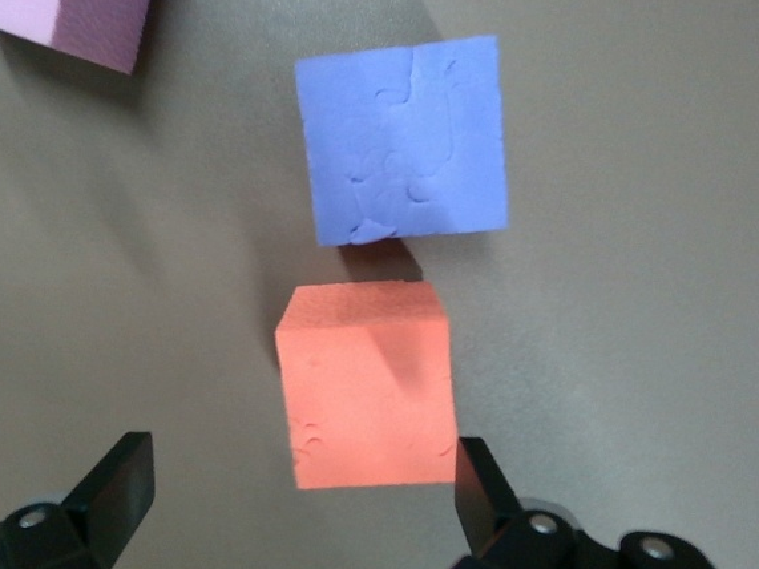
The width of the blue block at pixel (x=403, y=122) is 6.1 cm.
